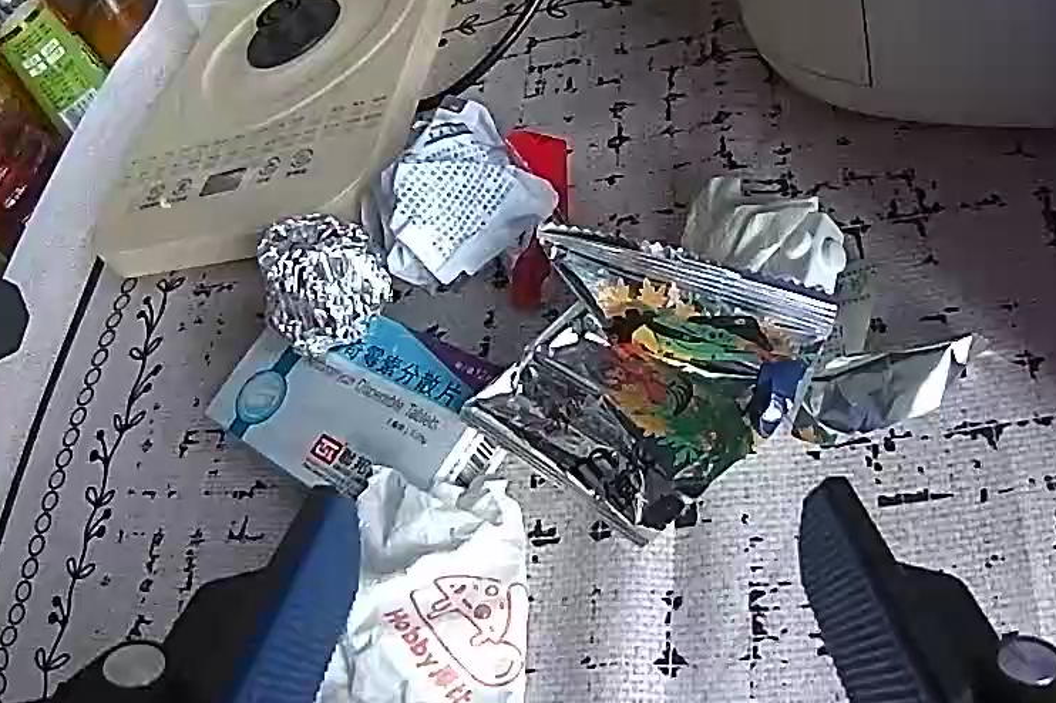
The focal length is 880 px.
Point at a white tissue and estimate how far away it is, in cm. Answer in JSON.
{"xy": [769, 224], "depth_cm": 26.5}
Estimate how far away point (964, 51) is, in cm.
25.9
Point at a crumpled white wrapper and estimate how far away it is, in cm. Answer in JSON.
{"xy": [424, 659], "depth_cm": 21.9}
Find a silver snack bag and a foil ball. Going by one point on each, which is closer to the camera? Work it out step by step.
Silver snack bag: pixel (645, 394), depth ≈ 22.2 cm
Foil ball: pixel (323, 281), depth ≈ 27.6 cm
Compare the depths: 22.2 < 27.6
Closer to the camera: silver snack bag
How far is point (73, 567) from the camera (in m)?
0.299
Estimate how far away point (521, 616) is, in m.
0.229
